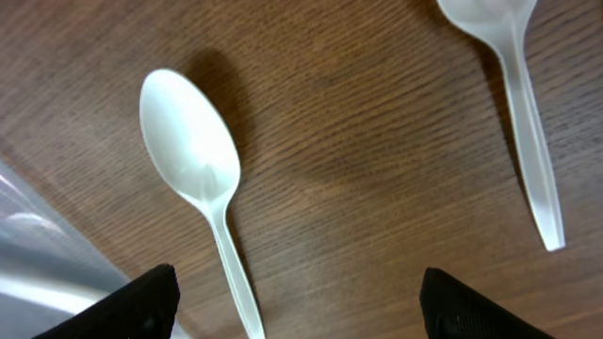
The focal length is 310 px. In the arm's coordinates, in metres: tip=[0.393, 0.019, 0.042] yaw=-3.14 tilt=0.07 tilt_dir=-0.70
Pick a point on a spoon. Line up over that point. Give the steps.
Spoon: at (189, 144)
Spot straight below the gripper: (304, 200)
Gap right in the image ≈ -0.047 m
Gap up in the image ≈ 0.030 m
Image right, in the arm's axes = (cos(yaw), sin(yaw)) = (cos(-3.14), sin(-3.14)) = (-1.000, -0.002)
Image up, in the arm's axes = (-sin(yaw), cos(yaw)) = (0.002, -1.000)
Move = gap right · image right + gap up · image up = -0.047 · (-1.000, -0.002) + 0.030 · (0.002, -1.000) = (0.047, -0.030) m
Target = tip + move = (0.393, 0.019) + (0.047, -0.030) = (0.440, -0.011) m
Distance to move = √(0.047² + (-0.030)²) = 0.056 m
Lined up already (within 0.02 m)? 0.056 ≥ 0.02, so no
